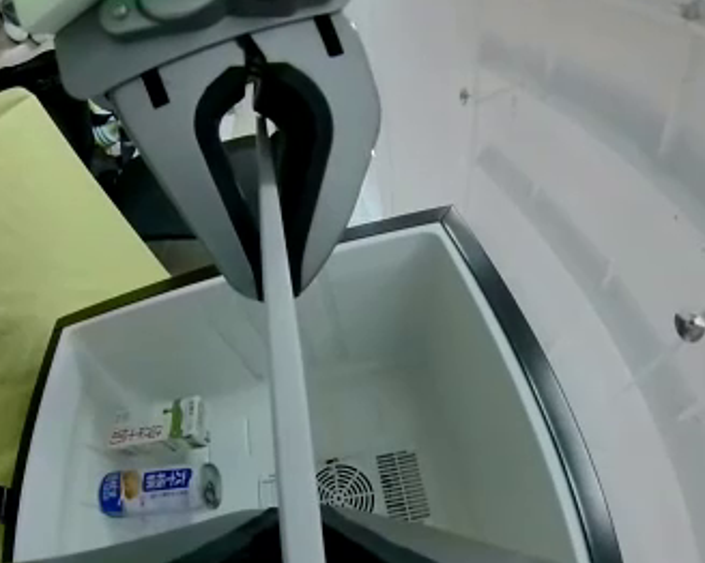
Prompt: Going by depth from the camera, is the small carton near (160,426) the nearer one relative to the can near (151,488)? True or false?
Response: false

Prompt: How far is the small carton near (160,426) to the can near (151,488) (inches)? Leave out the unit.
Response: 2.8

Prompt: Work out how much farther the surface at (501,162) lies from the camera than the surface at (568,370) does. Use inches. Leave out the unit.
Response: 25.3

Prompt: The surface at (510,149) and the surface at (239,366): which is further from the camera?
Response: surface at (510,149)

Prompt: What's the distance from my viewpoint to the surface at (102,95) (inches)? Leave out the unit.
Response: 3.6

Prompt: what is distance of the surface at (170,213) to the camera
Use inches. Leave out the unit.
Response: 31.5

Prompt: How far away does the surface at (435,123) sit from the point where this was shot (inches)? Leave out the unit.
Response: 144.6

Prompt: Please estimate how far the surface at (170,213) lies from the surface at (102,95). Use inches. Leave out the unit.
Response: 32.3

